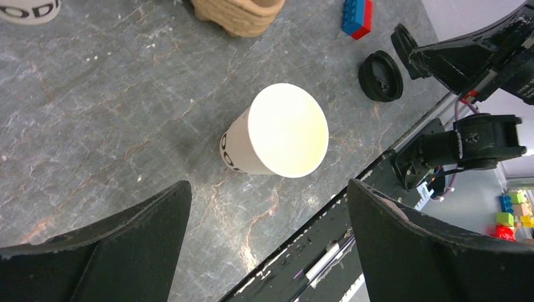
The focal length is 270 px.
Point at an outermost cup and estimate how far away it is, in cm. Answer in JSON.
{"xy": [275, 138], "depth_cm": 24.7}
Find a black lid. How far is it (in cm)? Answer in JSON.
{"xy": [379, 73], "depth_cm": 48.1}
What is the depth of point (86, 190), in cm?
25.6
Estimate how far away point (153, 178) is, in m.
0.287
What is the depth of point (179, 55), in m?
0.322
